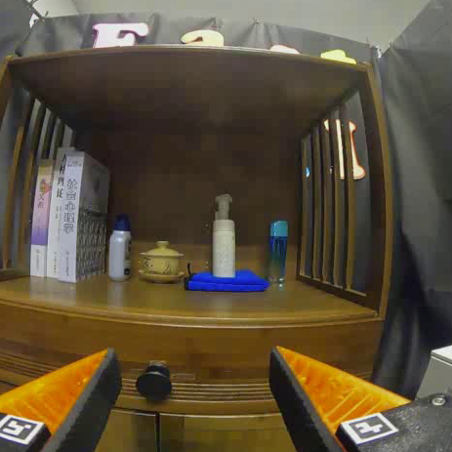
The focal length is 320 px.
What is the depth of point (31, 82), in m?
0.438
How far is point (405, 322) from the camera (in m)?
1.002
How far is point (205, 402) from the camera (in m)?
0.309
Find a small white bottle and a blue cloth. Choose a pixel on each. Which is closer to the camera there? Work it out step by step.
Small white bottle: pixel (222, 227), depth ≈ 61.2 cm
Blue cloth: pixel (244, 281), depth ≈ 51.9 cm
Comparison: 51.9 < 61.2
Answer: blue cloth
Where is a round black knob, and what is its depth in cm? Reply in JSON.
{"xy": [152, 382], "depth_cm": 28.8}
